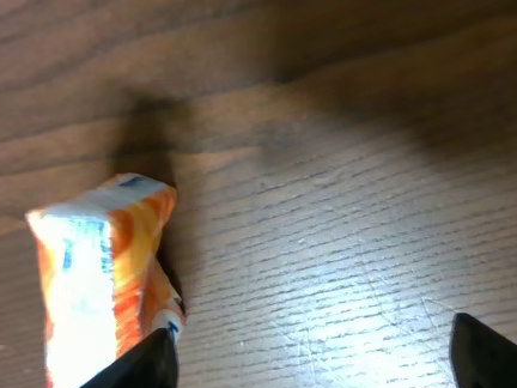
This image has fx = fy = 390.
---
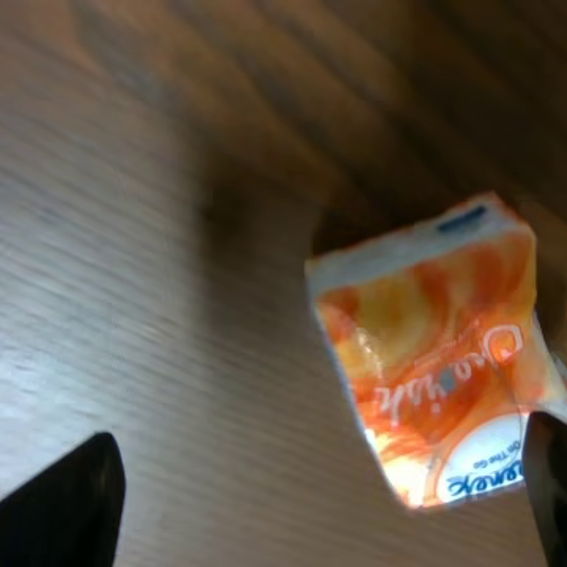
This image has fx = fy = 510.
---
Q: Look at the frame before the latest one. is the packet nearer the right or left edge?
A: left
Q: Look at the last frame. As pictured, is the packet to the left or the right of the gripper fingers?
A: right
